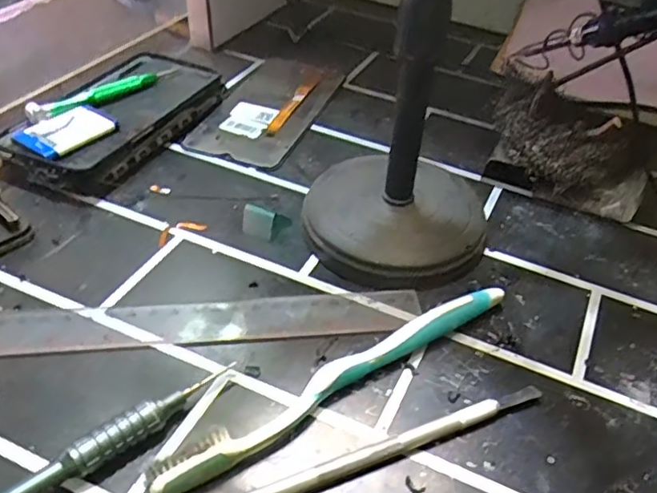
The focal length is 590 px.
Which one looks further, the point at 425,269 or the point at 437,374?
the point at 425,269

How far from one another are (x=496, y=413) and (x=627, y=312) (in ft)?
0.358

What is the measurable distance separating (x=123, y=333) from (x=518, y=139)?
253 millimetres

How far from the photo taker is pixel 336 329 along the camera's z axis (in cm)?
29.1

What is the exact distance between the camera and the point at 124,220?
1.152 ft

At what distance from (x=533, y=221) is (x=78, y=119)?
0.289 m

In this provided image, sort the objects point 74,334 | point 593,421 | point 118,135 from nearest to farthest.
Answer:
point 593,421
point 74,334
point 118,135

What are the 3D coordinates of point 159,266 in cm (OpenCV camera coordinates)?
(-9.0, 1.1, 32.3)

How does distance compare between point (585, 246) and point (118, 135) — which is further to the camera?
point (118, 135)

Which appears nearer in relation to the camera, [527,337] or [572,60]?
[527,337]

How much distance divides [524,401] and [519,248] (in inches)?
4.23

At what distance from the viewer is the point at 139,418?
0.239m

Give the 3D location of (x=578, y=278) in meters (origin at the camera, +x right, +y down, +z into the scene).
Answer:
(0.142, 0.018, 0.322)

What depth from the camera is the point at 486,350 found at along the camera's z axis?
0.285 meters

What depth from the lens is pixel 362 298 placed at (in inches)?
12.05

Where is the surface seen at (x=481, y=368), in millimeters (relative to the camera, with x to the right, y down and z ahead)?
(74, 59, 277)

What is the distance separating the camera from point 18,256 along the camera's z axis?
1.074 feet

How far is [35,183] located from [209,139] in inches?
4.30

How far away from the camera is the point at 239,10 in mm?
487

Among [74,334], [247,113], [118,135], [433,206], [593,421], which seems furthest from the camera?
[247,113]

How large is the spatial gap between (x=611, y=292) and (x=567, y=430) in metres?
0.098

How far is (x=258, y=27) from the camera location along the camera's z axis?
1.618 feet

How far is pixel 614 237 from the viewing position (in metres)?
0.353
